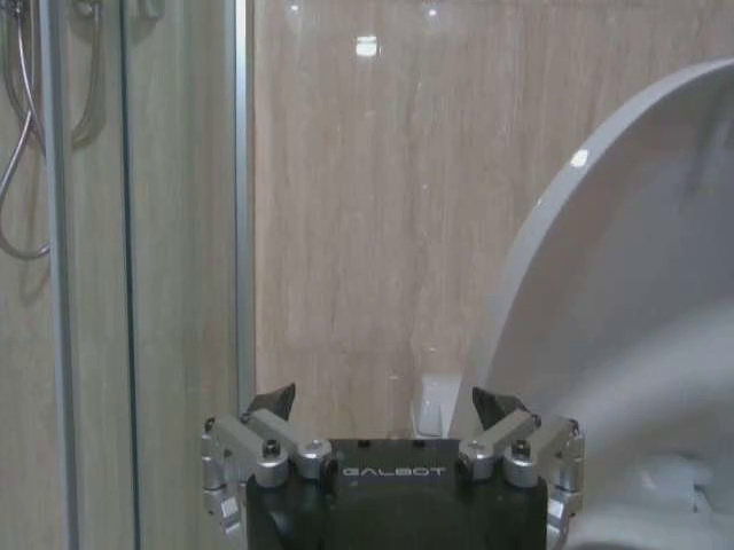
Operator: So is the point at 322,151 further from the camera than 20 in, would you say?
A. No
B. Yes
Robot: B
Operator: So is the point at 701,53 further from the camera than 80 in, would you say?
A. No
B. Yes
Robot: A
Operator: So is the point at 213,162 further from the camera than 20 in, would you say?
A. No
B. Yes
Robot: B
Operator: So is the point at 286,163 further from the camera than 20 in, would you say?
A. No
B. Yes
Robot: B
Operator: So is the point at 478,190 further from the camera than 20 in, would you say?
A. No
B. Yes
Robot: B
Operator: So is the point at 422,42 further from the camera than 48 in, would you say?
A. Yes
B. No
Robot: B
